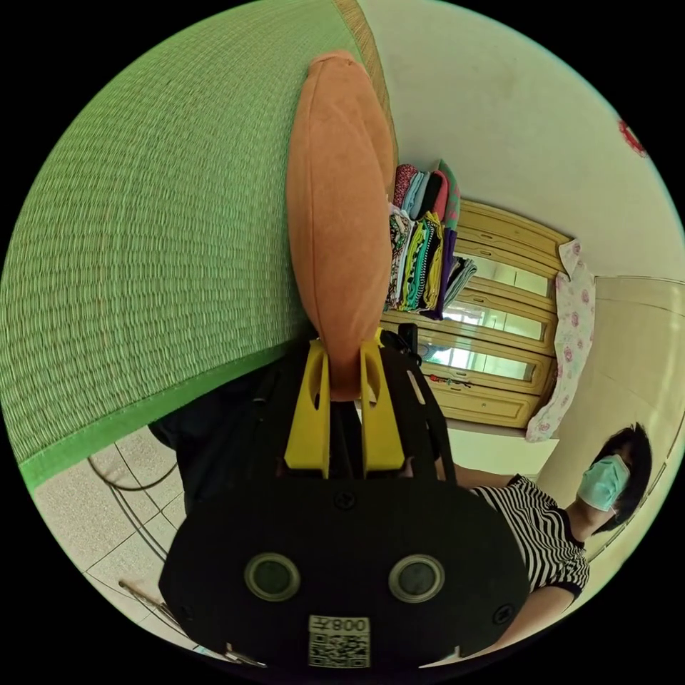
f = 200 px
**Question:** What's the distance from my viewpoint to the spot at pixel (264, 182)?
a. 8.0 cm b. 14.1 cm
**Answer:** b

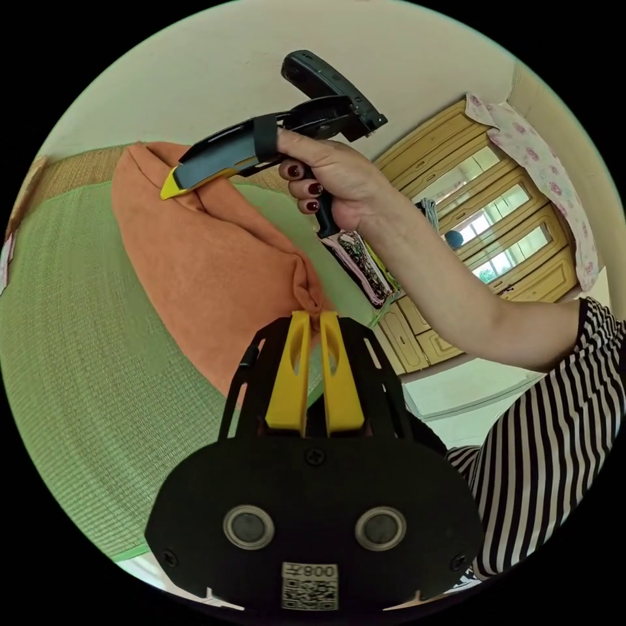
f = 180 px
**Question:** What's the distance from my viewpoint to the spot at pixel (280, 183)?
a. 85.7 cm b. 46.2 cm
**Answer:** a

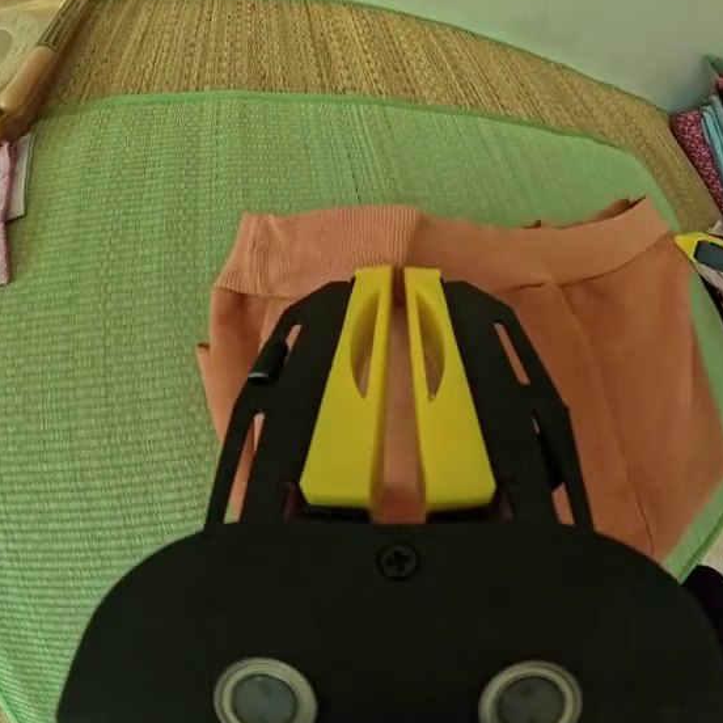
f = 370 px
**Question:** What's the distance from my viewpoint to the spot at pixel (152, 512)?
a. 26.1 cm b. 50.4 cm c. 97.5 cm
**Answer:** a

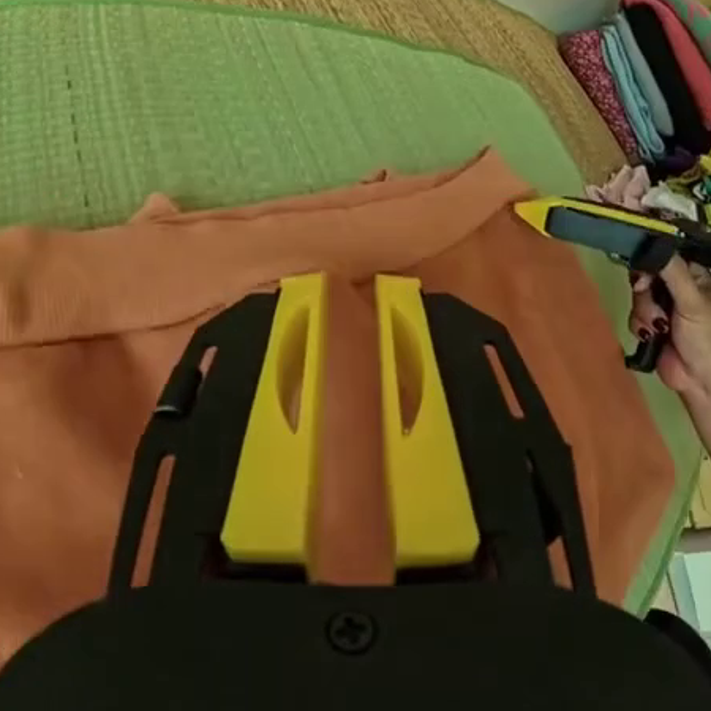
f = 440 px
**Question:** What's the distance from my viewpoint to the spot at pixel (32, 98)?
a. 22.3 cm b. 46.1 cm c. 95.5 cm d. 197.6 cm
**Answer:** a

